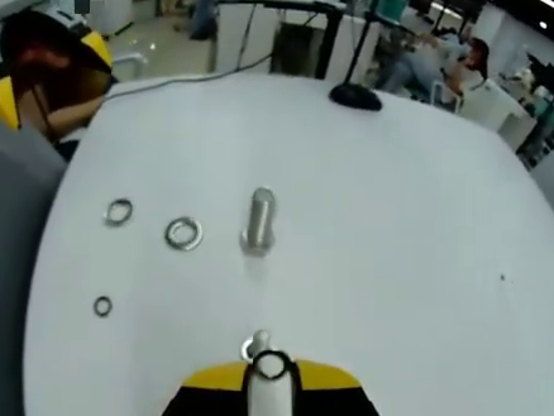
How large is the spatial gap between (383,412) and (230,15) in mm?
2309

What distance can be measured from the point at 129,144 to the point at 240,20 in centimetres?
197.0

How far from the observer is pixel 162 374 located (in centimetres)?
16.1

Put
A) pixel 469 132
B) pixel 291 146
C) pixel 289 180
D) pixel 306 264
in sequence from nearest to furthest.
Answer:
pixel 306 264
pixel 289 180
pixel 291 146
pixel 469 132

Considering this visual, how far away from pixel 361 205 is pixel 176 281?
8.64 inches

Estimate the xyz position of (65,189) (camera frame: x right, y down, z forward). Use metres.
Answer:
(-0.258, -0.034, 0.256)

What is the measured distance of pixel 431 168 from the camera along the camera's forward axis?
0.404 meters

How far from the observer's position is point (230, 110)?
0.396 m

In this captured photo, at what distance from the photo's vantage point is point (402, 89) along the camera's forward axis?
177.1 cm

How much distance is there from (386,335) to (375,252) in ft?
0.293

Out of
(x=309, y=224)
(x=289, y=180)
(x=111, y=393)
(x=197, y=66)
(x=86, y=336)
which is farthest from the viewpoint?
(x=197, y=66)

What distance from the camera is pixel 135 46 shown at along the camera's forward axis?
285.2 centimetres

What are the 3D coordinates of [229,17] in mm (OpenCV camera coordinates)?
(-334, -1512, 1691)

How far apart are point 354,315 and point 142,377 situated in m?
0.188

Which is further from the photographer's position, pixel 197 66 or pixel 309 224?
pixel 197 66

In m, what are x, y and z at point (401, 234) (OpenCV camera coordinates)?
(0.147, 0.027, 0.292)

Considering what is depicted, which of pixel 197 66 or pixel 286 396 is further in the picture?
pixel 197 66

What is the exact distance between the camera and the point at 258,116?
39.5 centimetres

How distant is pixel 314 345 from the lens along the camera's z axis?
0.197m

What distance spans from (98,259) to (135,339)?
8.9 cm

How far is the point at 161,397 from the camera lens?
14.9cm

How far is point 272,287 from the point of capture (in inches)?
8.84

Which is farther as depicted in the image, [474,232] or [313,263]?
[474,232]
